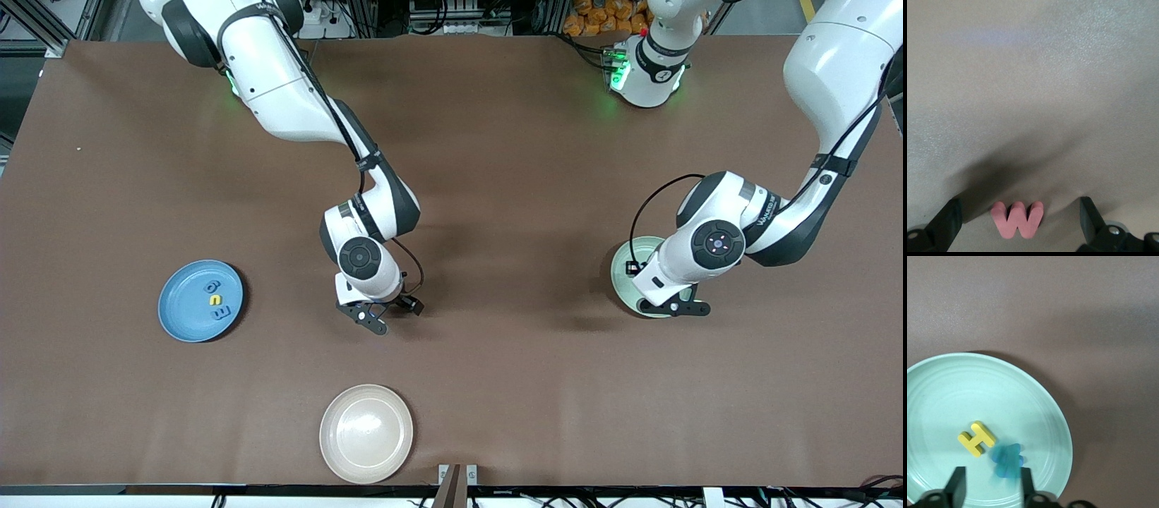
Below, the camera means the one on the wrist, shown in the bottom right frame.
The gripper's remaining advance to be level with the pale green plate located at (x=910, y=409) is 8.4 centimetres.
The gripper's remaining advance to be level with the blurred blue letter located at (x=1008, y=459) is 7.8 centimetres.
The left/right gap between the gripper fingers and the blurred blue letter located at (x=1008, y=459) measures 1.2 centimetres to the right.
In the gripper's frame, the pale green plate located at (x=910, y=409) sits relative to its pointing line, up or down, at 4.5 centimetres up.
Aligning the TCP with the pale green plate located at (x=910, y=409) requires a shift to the left.
